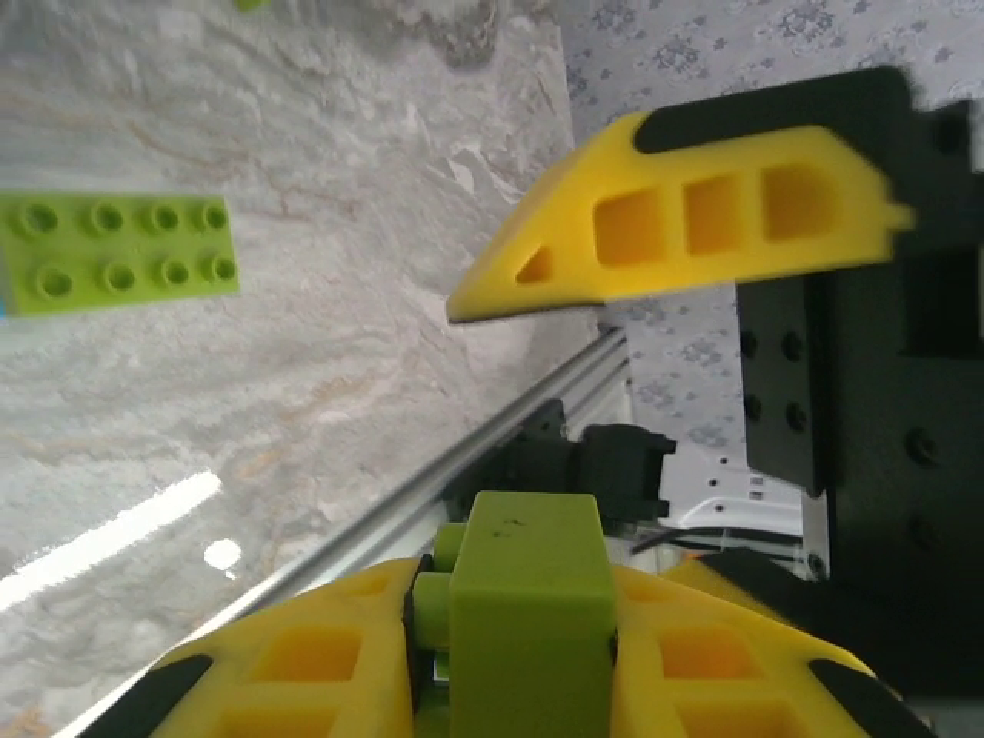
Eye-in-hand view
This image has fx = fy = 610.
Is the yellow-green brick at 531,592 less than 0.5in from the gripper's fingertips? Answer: no
